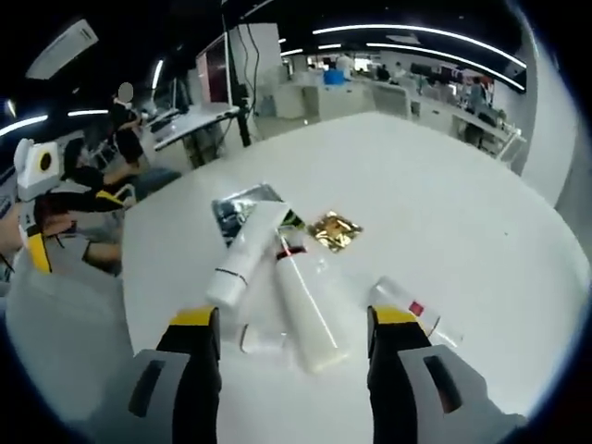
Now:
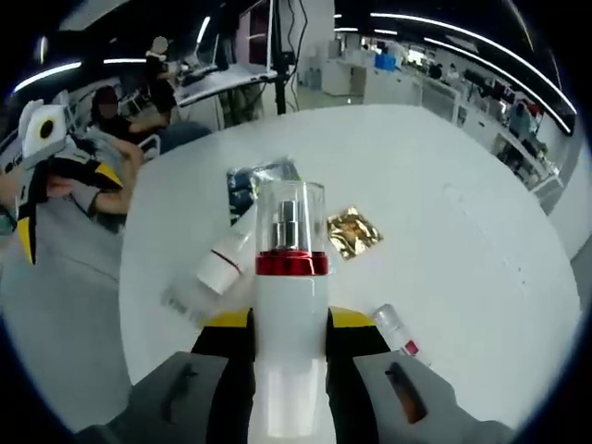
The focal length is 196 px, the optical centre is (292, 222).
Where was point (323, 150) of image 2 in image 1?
[293, 169]
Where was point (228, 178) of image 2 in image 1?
[214, 208]
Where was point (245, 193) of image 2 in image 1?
[233, 218]
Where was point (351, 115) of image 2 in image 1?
[314, 133]
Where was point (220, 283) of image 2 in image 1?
[232, 296]
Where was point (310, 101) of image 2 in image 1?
[269, 129]
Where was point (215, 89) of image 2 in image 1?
[185, 130]
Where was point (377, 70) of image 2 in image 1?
[328, 86]
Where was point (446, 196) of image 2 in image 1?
[411, 183]
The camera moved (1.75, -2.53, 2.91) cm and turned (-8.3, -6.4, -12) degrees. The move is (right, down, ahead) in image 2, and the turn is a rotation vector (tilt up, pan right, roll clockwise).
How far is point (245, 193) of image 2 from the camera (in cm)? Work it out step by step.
Same point in image 1: (233, 218)
Lens distortion: small
With the camera's turn undone = (233, 218) rotated by (8.3, 6.4, 12) degrees = (260, 180)
Shift in x = 260 - 245 = 15 px
Pixels from centre = 260 - 292 = -32 px
Depth = (focal length × move right - pixels from centre × move ahead) / shift = (196 × 1.75 - (-32) × 2.91) / 15 = (343 - (-93.12)) / 15 = 436.12 / 15 = 29.1 cm
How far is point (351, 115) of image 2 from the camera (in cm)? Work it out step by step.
Same point in image 1: (314, 133)
Lens distortion: too large to triangulate
Estimated depth ≈ 52.1 cm
